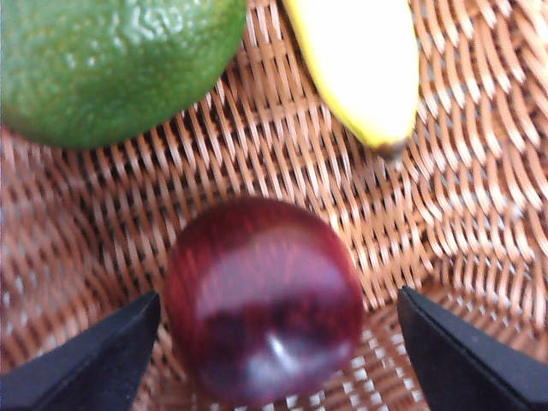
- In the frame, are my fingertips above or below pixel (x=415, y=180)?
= below
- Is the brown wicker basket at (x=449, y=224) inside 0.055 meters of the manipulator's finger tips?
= no
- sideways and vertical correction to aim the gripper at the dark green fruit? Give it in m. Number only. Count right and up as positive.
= -0.049, 0.068
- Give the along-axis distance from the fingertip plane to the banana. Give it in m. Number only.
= 0.026
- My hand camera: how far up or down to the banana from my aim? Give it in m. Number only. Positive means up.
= 0.076
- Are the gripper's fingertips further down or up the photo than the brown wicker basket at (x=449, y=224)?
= down
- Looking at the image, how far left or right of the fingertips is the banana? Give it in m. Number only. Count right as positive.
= 0.023
